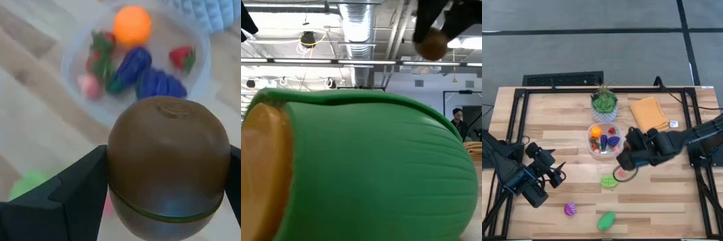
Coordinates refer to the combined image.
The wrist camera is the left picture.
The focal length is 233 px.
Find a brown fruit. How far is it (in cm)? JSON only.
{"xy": [168, 164], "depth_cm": 8.2}
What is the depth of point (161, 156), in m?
0.083
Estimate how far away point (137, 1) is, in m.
0.367
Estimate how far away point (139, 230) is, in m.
0.094
